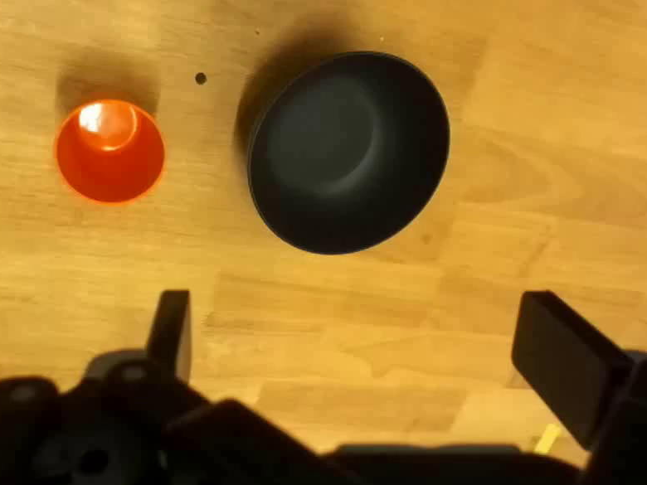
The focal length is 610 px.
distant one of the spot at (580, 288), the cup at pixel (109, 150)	spot at (580, 288)
